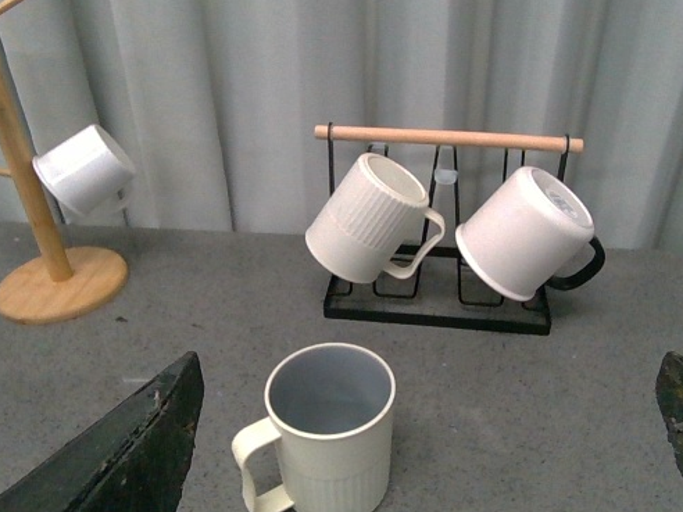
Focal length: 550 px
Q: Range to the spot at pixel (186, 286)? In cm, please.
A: 62.0 centimetres
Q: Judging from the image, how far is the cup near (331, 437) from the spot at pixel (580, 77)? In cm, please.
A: 49.3 centimetres
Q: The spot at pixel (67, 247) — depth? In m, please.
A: 0.697 metres
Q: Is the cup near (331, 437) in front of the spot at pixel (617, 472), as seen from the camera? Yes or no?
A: yes
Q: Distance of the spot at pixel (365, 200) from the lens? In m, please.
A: 0.474 metres
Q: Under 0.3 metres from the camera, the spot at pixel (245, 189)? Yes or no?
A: no
